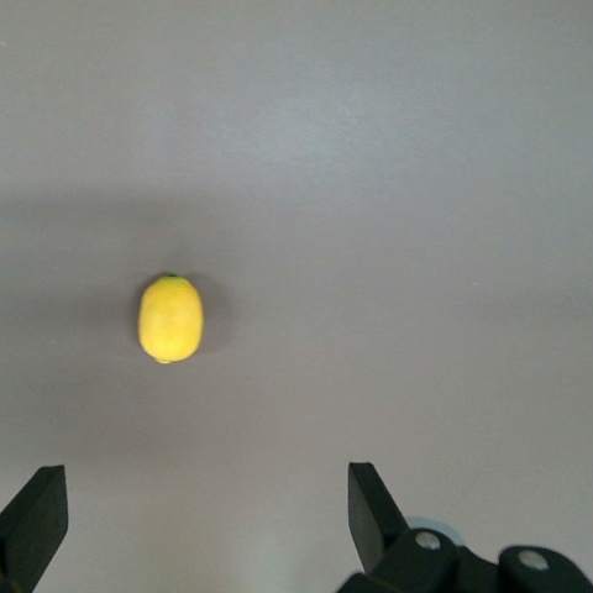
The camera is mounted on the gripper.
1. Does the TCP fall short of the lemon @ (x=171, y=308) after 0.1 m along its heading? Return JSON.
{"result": true}
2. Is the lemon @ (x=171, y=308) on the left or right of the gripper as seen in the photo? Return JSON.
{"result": "left"}
